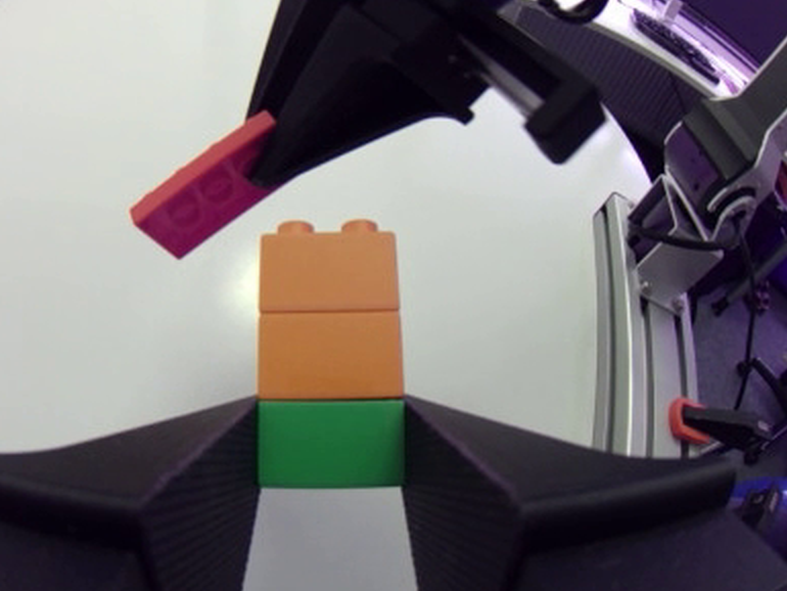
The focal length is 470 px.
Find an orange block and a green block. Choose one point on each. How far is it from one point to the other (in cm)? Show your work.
Orange block: pixel (330, 350), depth ≈ 10.2 cm
Green block: pixel (330, 440), depth ≈ 9.7 cm
Difference in the image plane ≈ 1.9 cm
Depth difference = 10.2 - 9.7 = 0.5 cm
Distance = sqrt(difference in the image plane^2 + depth difference^2) = sqrt(1.9^2 + 0.5^2) = 2.0 cm
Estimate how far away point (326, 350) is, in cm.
10.2
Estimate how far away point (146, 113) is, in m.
0.365
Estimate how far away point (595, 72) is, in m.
1.635
